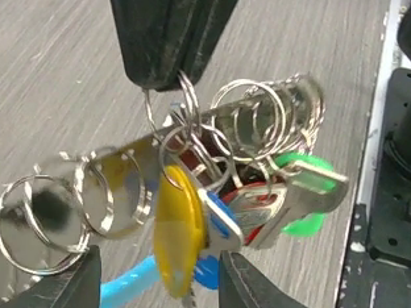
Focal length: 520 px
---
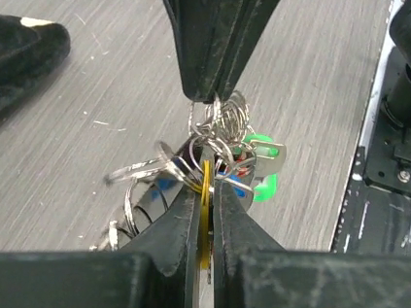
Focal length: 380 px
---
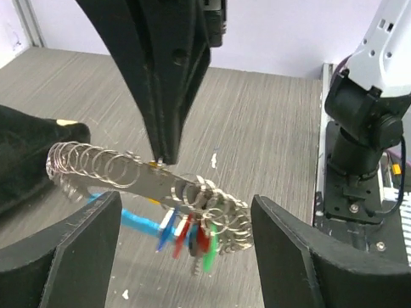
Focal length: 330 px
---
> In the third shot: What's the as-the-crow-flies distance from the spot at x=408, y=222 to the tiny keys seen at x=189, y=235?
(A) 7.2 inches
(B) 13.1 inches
B
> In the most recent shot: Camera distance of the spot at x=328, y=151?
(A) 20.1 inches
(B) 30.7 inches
A
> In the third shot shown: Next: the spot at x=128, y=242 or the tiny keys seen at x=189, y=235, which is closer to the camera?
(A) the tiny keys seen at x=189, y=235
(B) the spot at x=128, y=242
A
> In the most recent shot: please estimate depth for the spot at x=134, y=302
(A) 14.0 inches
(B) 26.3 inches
A
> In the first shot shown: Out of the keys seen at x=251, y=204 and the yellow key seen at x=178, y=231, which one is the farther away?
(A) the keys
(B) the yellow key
A
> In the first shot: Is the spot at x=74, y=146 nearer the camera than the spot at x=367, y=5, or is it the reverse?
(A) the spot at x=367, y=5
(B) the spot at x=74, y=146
B
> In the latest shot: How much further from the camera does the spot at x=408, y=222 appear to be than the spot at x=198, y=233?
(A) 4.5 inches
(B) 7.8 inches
B
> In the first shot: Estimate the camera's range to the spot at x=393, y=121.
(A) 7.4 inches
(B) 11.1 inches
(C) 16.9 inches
C
